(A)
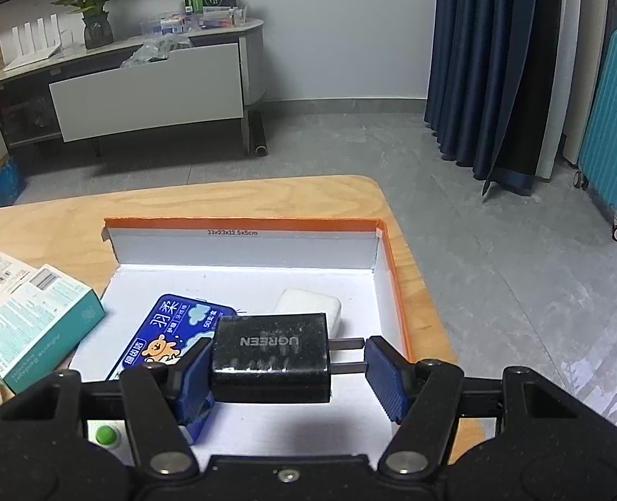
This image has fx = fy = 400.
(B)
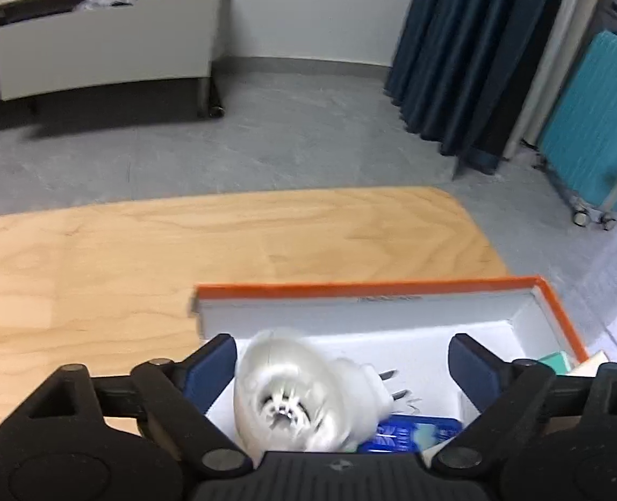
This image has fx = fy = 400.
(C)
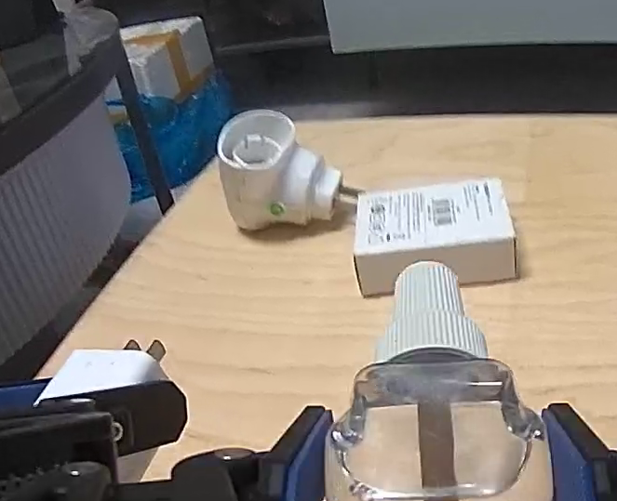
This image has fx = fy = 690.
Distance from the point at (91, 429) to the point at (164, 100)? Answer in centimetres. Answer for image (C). 115.7
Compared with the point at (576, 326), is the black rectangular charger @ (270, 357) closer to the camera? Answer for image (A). yes
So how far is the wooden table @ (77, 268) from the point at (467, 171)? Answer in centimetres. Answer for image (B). 113.3
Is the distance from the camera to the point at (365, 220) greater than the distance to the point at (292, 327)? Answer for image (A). yes
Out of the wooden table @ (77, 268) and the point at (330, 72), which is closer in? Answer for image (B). wooden table @ (77, 268)
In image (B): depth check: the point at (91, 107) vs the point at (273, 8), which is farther point at (273, 8)
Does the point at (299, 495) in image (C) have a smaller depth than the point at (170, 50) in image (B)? yes
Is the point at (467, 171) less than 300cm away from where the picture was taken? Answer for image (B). yes
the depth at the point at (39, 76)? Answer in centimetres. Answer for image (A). 99.4
